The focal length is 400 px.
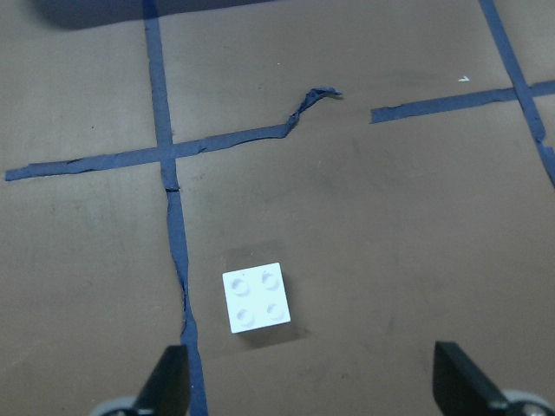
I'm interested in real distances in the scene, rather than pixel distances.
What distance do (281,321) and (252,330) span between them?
2.7 centimetres

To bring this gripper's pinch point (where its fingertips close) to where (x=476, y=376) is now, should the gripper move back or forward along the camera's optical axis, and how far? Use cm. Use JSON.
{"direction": "back", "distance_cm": 4.2}

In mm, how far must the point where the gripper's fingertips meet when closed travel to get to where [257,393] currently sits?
78

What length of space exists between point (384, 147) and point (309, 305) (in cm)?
11.0

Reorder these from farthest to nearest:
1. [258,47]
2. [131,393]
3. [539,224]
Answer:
[258,47] → [539,224] → [131,393]

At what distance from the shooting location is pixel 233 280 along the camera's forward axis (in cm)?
21.6

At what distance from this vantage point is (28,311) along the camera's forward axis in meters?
0.232

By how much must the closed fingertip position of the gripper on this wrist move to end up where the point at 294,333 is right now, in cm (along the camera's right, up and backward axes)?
(-0.3, -1.3, -6.8)

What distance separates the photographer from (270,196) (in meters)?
0.250

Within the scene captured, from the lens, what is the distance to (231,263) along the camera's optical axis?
0.785 feet

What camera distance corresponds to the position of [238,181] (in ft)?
0.828

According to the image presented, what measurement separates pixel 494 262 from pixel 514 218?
0.031 meters

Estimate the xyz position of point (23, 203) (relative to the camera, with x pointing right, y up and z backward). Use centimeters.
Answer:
(-15.8, 0.3, -24.9)

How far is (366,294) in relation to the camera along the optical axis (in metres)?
0.234

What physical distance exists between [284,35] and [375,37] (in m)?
0.063

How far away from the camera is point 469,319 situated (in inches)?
9.05

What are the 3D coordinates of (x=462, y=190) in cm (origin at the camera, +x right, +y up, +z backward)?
(11.4, 1.1, -25.0)

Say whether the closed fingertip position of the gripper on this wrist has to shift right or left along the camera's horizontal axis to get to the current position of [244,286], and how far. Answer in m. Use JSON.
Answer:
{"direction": "left", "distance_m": 0.031}

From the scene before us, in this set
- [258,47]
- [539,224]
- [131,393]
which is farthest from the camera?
[258,47]

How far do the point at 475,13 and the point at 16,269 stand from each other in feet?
1.138

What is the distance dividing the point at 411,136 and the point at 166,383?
0.684ft

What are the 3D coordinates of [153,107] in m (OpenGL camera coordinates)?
(-0.083, 0.067, -0.267)

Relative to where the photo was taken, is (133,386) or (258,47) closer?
(133,386)

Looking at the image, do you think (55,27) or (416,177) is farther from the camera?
(55,27)

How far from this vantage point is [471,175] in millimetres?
253

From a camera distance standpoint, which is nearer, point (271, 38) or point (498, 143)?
point (498, 143)

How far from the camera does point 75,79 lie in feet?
0.893
